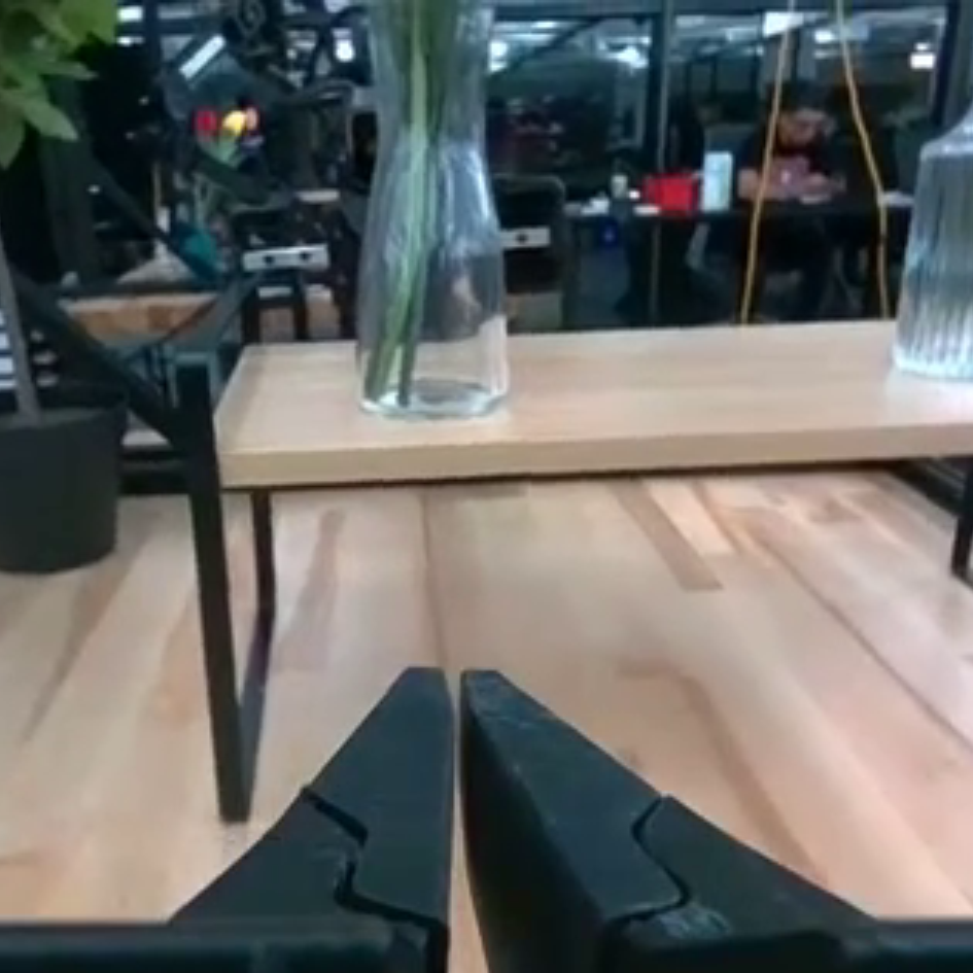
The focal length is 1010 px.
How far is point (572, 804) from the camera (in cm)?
7.4
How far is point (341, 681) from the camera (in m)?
0.48
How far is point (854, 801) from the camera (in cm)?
38.2
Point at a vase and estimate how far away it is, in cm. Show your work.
Position in the image: (427, 279)
Endpoints: (369, 208), (492, 208)
Size in pixels = 492 - 369 = 123 px
Actual size ≈ 4.4 cm
Distance from the camera = focal length · actual size / size in pixels = 1010 · 4.4 / 123 = 36.1 cm
